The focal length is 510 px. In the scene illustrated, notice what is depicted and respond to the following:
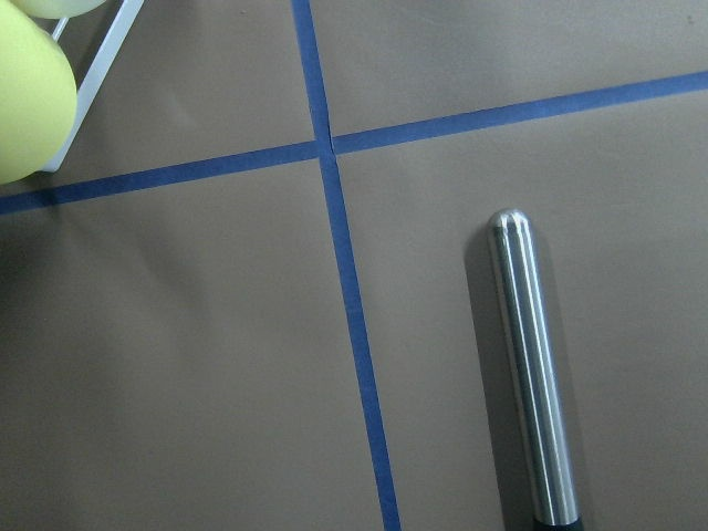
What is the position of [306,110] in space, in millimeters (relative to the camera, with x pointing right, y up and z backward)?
(-26, 87, -284)

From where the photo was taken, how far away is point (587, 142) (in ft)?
0.929

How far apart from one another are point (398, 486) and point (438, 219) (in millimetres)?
158

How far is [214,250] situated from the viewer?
0.292 meters

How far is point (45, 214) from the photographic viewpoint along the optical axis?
0.292 metres

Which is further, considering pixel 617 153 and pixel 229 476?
pixel 229 476

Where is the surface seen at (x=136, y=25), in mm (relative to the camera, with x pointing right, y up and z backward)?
(-119, 133, -281)

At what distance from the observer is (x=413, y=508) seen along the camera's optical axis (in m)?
0.304

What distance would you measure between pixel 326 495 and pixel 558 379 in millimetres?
151

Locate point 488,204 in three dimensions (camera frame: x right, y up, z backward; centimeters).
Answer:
(7.5, 3.6, -28.7)

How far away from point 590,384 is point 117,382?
273mm

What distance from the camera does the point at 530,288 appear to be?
10.84 inches

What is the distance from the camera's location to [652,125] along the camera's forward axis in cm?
28.2

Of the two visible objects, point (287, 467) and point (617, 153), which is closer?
point (617, 153)

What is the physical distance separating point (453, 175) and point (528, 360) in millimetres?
109

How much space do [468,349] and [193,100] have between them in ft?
0.683

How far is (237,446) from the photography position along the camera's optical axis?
0.303 m

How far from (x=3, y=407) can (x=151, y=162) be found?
17.0 cm

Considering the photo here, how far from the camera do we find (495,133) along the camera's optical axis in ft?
0.930

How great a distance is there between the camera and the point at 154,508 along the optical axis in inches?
12.09
